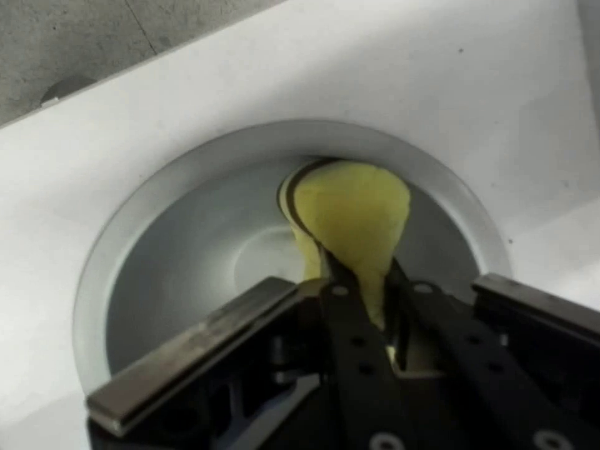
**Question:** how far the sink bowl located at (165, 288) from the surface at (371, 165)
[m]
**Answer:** 0.092

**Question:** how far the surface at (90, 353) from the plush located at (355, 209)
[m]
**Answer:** 0.113

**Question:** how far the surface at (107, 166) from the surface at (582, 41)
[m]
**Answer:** 0.160

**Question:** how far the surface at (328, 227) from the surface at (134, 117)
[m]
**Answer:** 0.074

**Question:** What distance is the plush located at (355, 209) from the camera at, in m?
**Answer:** 0.150

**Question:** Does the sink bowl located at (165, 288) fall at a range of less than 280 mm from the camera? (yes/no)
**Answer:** Yes

